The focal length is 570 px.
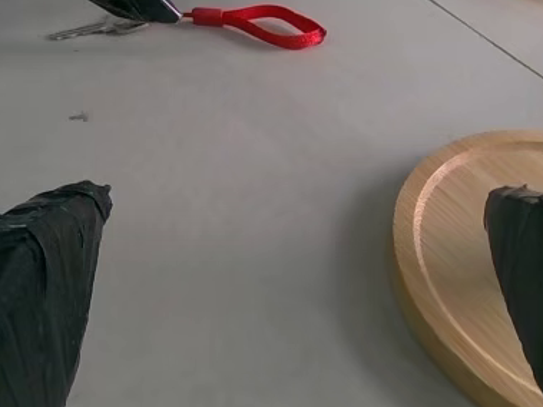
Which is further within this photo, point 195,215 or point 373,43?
point 373,43

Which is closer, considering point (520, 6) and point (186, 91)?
point (186, 91)

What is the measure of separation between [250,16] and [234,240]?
14.3 centimetres

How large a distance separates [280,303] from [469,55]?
0.593ft

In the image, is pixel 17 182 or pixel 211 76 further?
pixel 211 76

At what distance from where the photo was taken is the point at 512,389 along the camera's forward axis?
16.8cm

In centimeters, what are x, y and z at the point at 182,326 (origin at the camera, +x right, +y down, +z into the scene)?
(-2.9, 3.9, 18.4)

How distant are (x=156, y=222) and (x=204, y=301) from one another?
3.8cm

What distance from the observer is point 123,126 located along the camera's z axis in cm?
24.1

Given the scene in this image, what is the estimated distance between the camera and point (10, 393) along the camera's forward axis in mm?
63

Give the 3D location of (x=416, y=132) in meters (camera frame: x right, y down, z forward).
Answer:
(0.064, -0.032, 0.253)

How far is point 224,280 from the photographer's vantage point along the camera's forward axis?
0.20 meters

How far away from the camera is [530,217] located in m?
0.09

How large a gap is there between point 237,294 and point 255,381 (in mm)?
30

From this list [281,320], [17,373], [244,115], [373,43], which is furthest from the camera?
[373,43]

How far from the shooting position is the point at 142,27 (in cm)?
28.6

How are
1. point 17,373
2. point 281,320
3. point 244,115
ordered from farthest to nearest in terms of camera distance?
point 244,115 > point 281,320 > point 17,373

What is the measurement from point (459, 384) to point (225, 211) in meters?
0.10

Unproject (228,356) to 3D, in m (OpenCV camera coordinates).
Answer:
(-0.014, 0.047, 0.179)

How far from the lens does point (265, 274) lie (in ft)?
0.66

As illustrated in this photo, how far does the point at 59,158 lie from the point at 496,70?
215 mm

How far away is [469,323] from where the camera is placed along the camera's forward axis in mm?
181

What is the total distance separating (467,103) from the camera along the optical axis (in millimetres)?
268
